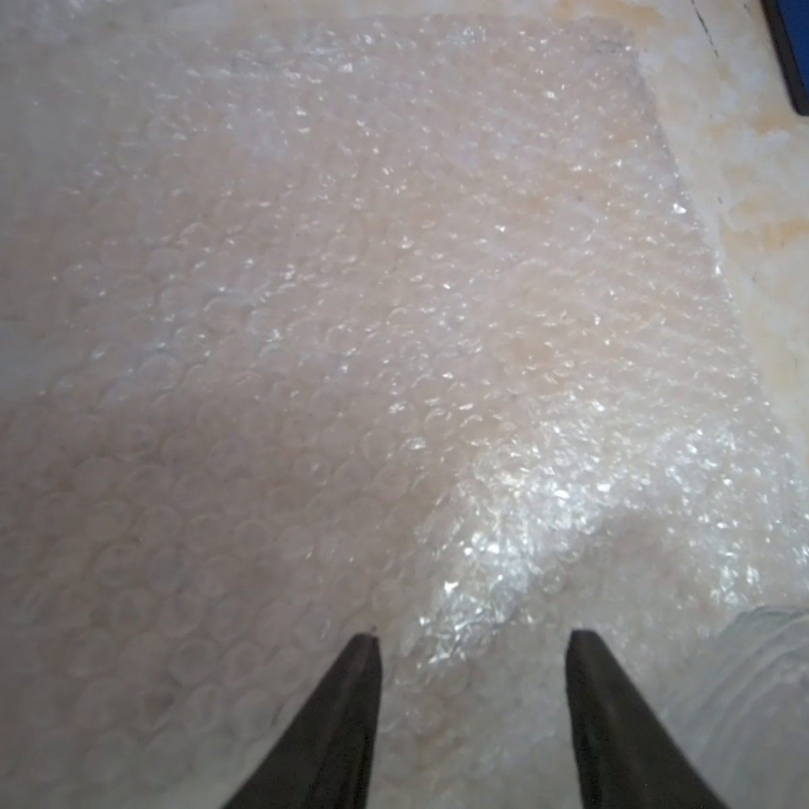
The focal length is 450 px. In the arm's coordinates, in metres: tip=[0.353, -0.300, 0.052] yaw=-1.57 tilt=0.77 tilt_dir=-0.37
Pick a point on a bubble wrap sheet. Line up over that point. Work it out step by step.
Bubble wrap sheet: pixel (286, 355)
Spot straight below the gripper: (428, 619)
Gap right in the picture: about -0.043 m
Gap up in the picture: about 0.069 m
Picture right, in the arm's axes = (cos(yaw), sin(yaw)) = (cos(-1.57), sin(-1.57)) = (0.001, -1.000)
Picture up, in the arm's axes = (-sin(yaw), cos(yaw)) = (1.000, 0.001)
Move = gap right * picture right + gap up * picture up = -0.043 * (0.001, -1.000) + 0.069 * (1.000, 0.001) = (0.069, 0.043) m
New position = tip + move = (0.353, -0.300) + (0.069, 0.043) = (0.422, -0.257) m
Length of the move = sqrt(0.069^2 + 0.043^2) = 0.081 m
Lined up before the move (within 0.02 m)? 0.081 >= 0.02, so no
